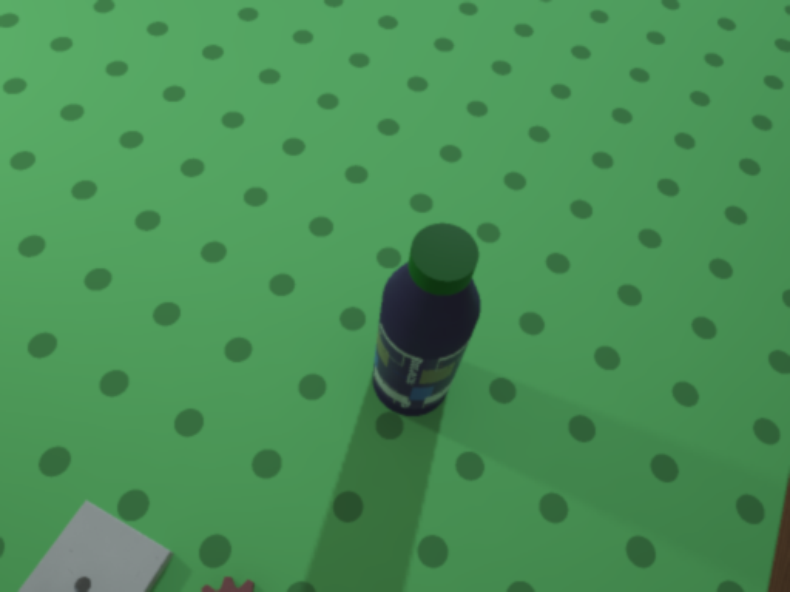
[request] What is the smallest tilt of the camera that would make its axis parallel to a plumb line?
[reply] 29°
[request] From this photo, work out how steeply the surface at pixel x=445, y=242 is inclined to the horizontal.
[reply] 0°
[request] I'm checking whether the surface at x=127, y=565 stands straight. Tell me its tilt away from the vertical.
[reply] 90°
